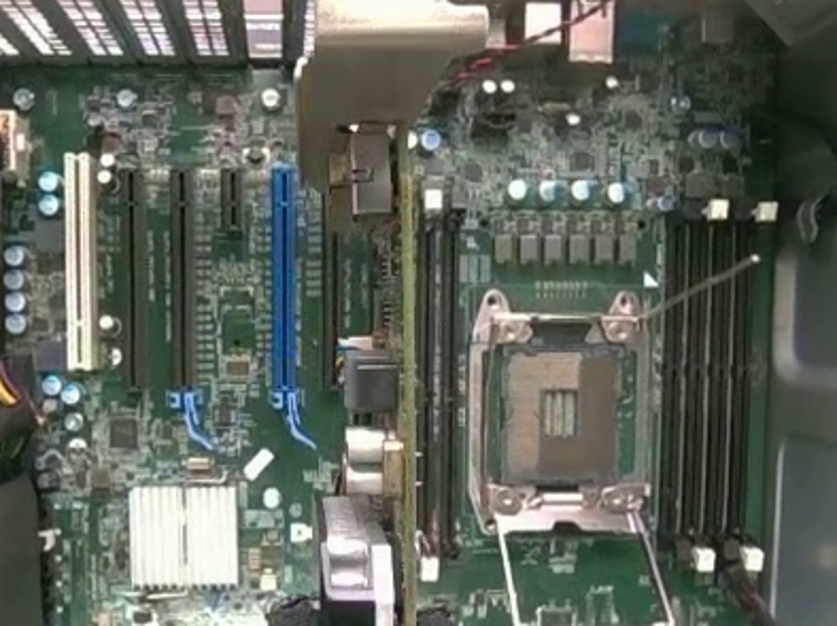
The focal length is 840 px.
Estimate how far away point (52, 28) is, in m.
0.299
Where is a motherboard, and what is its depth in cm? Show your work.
Location: (209, 332)
Edge pixels: (12, 354), (766, 370)
Span in the image = √((766 - 12)² + (370 - 354)²) = 754 px
Physical span ≈ 31.5 cm
Distance = focal length × physical span / span in the image = 840 × 31.5 / 754 = 35.1 cm
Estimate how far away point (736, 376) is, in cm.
35.1
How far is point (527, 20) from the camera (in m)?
0.317
